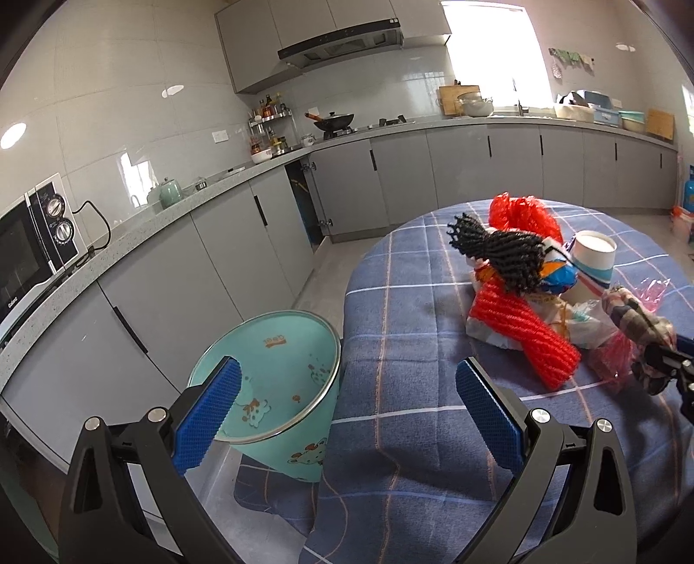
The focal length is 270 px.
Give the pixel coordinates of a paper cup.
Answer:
(591, 260)

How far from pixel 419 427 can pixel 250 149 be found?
2.36 metres

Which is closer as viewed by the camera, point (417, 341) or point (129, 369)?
point (417, 341)

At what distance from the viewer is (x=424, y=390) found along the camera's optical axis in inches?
8.02

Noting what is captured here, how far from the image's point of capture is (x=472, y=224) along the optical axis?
23.6 cm

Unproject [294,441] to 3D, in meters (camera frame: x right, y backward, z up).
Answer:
(-0.055, -0.243, -0.164)

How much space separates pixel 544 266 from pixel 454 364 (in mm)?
117

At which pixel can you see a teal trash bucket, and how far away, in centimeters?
(277,391), 45.3 centimeters

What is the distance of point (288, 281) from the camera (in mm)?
1350

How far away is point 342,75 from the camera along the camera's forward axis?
70.21 inches

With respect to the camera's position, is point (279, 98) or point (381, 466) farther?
point (279, 98)

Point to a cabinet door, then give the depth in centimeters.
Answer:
[344,189], 184.1 centimeters

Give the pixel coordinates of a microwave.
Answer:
(30,242)

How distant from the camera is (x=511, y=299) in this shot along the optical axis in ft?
0.59

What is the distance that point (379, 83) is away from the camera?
5.842 feet

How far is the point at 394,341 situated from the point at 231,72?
2503 mm

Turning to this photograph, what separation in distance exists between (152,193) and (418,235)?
1387mm

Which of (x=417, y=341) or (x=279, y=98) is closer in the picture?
(x=417, y=341)

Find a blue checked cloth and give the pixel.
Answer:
[411,338]

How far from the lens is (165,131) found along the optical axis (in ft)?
3.66

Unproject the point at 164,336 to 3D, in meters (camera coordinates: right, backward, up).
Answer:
(-0.508, -0.610, -0.144)

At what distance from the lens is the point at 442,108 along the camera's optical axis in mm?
1799
